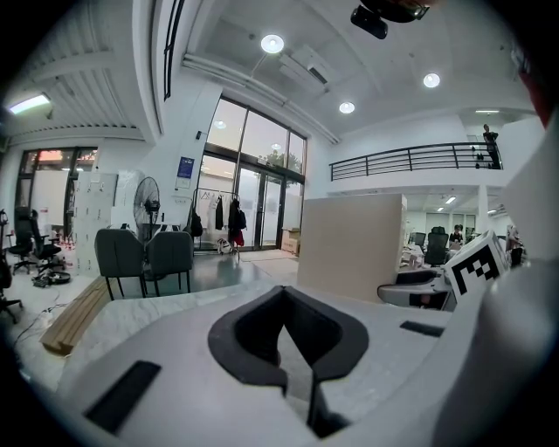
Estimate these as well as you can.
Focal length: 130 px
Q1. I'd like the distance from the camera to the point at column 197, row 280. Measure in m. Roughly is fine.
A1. Its depth is about 1.73 m.

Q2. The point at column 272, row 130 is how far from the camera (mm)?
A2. I'd estimate 3953 mm.

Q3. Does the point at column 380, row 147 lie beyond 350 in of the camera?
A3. no

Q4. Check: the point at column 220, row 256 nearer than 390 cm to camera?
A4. yes

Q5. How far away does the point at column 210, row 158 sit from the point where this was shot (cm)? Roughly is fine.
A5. That's 287 cm.

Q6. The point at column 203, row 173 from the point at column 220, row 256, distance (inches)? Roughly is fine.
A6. Roughly 81 in.

